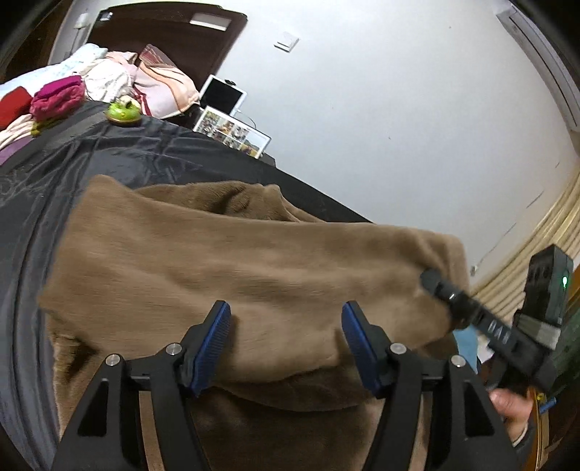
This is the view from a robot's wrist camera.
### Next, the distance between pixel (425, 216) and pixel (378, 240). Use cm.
98.5 cm

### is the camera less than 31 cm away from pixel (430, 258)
yes

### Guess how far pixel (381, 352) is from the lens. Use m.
0.074 m

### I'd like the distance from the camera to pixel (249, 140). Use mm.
745 mm

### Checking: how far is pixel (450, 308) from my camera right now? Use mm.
151 mm

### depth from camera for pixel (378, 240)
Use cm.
18.6 cm

